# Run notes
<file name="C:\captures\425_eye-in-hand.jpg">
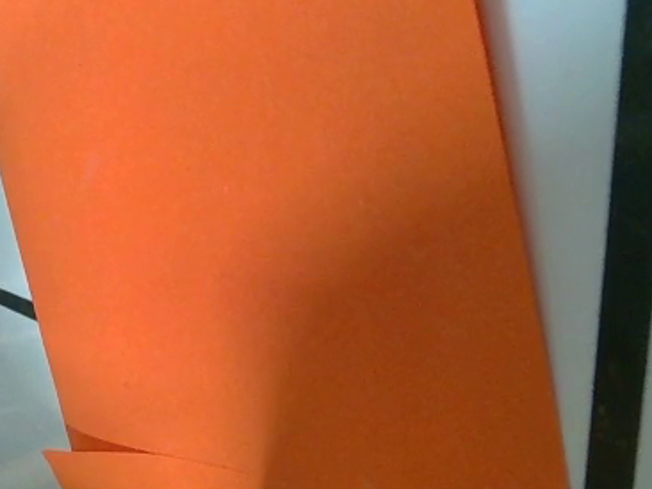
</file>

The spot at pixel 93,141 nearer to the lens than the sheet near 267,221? no
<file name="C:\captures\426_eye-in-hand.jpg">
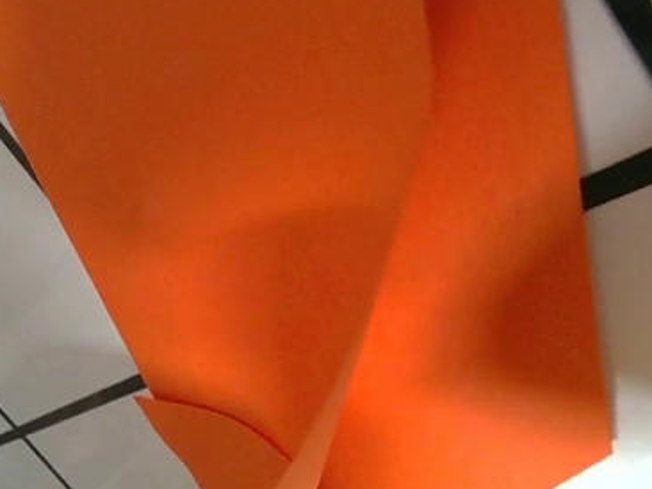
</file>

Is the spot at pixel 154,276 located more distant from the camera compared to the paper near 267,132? yes
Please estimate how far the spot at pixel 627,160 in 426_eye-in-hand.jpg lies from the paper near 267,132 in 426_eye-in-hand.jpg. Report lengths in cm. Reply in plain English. The distance of the spot at pixel 627,160 in 426_eye-in-hand.jpg from the paper near 267,132 in 426_eye-in-hand.jpg is about 4.6 centimeters.
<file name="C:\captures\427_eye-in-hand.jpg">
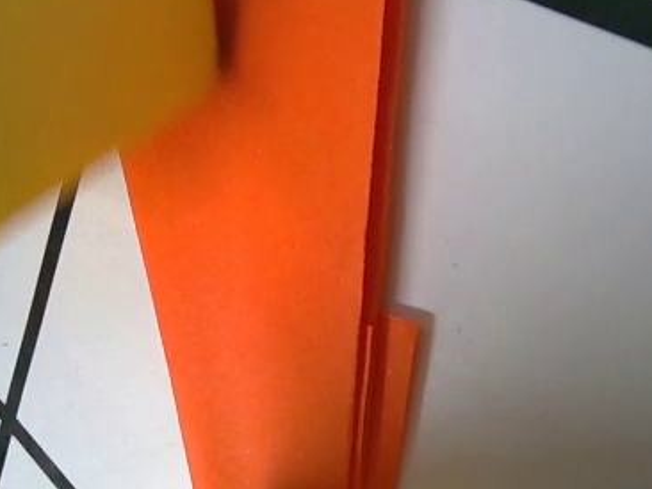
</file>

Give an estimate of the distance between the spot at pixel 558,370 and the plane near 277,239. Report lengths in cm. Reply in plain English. The distance of the spot at pixel 558,370 from the plane near 277,239 is about 3.5 centimeters.
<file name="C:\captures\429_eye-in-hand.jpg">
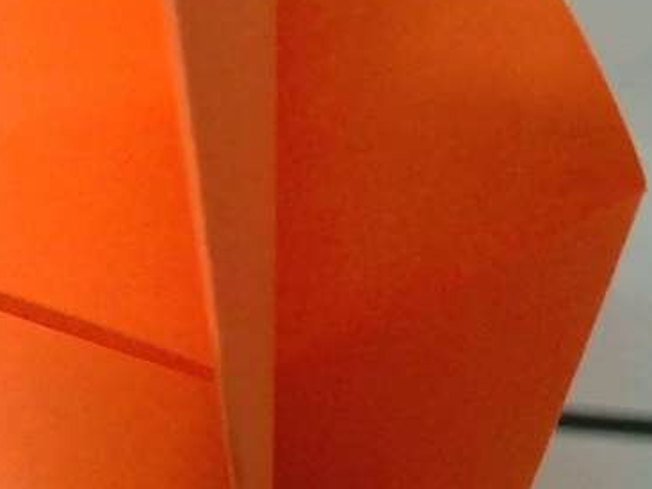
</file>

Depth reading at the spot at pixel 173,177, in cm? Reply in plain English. The distance from the camera to the spot at pixel 173,177 is 8.3 centimeters.
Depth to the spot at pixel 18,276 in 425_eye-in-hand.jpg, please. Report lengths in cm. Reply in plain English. The distance between the lens and the spot at pixel 18,276 in 425_eye-in-hand.jpg is 13.5 centimeters.
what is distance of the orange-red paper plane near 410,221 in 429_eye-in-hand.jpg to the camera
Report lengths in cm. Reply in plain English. Judging by eye, the orange-red paper plane near 410,221 in 429_eye-in-hand.jpg is 8.8 centimeters from the camera.
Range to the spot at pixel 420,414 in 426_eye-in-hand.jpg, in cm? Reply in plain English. The camera's distance to the spot at pixel 420,414 in 426_eye-in-hand.jpg comes out to 11.0 centimeters.
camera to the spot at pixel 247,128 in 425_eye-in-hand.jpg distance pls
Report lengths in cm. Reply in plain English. Measured from the camera, the spot at pixel 247,128 in 425_eye-in-hand.jpg is 8.1 centimeters away.
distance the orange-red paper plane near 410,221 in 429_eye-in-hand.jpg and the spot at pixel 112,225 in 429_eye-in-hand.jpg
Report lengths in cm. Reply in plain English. The Euclidean distance from the orange-red paper plane near 410,221 in 429_eye-in-hand.jpg to the spot at pixel 112,225 in 429_eye-in-hand.jpg measures 3.6 centimeters.
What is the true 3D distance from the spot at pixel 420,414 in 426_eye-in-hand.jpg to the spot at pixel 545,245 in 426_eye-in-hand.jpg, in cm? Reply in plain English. The Euclidean distance from the spot at pixel 420,414 in 426_eye-in-hand.jpg to the spot at pixel 545,245 in 426_eye-in-hand.jpg measures 3.5 centimeters.
